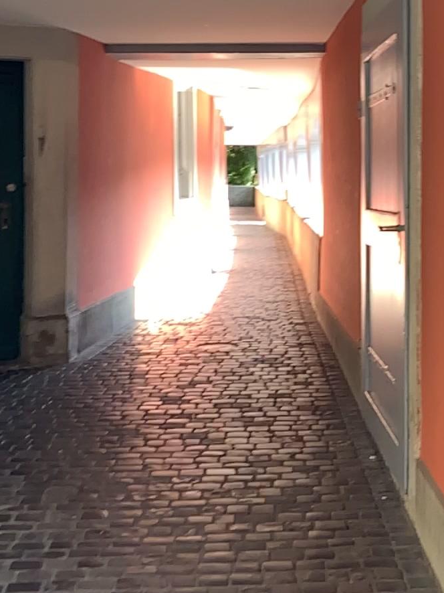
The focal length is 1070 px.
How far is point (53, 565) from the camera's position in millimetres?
3507

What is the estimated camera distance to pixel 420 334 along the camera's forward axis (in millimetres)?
3588

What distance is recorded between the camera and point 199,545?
3633mm

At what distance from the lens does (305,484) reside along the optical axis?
4.22 metres

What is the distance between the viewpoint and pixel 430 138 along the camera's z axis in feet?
10.8
